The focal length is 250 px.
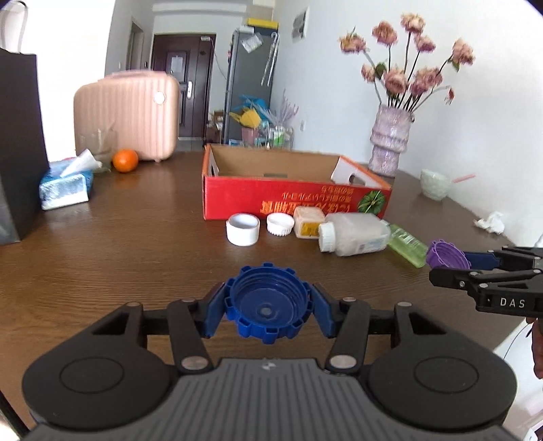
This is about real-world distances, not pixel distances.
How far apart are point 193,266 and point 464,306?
36.0 centimetres

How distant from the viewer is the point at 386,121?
0.717m

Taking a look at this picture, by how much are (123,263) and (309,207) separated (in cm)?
27.7

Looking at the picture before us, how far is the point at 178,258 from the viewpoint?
0.292m

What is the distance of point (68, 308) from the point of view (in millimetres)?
189

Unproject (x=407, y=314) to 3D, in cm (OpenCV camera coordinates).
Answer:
(5.3, 3.4, 8.3)

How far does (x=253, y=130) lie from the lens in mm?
2590

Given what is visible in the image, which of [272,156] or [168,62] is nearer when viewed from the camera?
[272,156]

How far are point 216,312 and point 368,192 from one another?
368 millimetres

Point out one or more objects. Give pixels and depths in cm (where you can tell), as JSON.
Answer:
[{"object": "frosted bottle", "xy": [353, 233], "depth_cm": 32.4}, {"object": "white lid", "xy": [280, 224], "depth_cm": 37.2}, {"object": "crumpled tissue", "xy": [490, 222]}, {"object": "white ring", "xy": [242, 229]}, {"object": "blue notched cap", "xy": [266, 305], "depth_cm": 14.1}, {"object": "open red cardboard box", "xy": [295, 200], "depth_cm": 39.0}]

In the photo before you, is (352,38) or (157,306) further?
(352,38)

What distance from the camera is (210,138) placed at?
4221 millimetres

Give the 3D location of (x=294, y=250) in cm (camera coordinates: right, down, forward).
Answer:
(3.2, 3.2, 33.7)

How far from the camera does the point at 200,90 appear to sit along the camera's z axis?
4.134 m

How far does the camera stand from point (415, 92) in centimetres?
59.9

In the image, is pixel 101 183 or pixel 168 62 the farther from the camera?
pixel 168 62

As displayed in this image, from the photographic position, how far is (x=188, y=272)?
272 millimetres

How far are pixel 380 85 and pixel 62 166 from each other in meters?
1.342
